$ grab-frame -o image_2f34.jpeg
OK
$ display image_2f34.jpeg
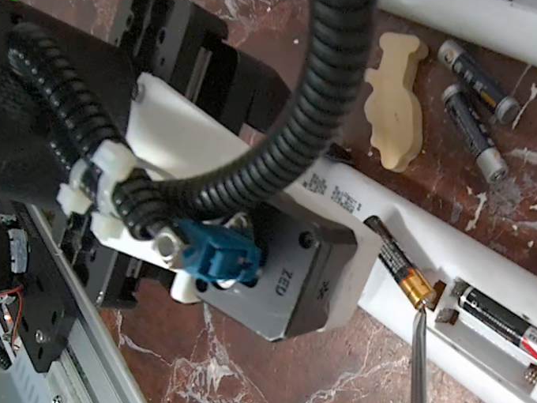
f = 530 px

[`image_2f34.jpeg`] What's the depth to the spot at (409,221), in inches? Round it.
9 inches
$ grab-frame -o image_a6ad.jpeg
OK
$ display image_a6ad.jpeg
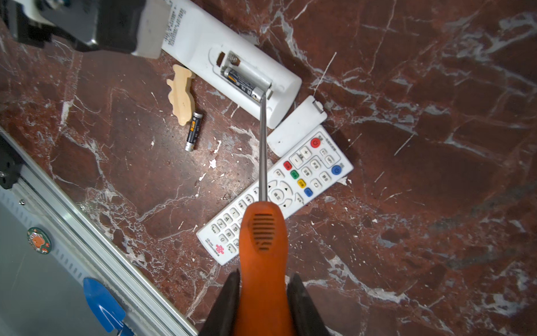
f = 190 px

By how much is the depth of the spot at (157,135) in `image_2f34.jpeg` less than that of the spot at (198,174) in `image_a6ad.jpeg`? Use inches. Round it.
2 inches
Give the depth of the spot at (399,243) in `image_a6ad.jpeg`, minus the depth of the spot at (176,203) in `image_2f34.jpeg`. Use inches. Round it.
3 inches
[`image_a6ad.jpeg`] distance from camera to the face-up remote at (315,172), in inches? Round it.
7 inches
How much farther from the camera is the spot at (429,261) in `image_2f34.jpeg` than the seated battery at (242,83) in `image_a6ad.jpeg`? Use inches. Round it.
1 inch
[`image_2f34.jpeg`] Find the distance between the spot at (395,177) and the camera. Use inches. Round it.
10 inches
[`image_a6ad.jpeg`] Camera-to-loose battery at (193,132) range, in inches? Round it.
8 inches
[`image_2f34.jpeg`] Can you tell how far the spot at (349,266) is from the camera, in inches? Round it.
6 inches
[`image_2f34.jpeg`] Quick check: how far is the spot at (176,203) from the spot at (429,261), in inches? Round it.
4 inches
